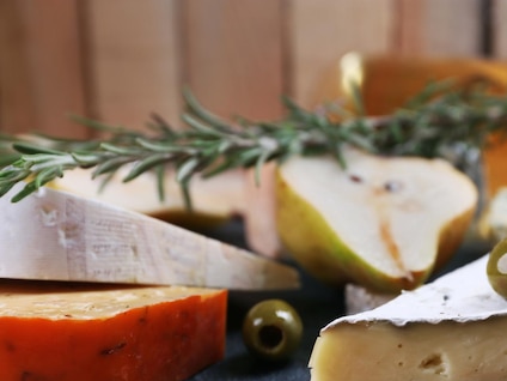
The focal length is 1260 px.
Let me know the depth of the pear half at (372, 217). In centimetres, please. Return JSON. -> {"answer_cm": 40.1}
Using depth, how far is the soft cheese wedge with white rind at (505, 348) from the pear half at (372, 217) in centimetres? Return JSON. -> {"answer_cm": 8.9}
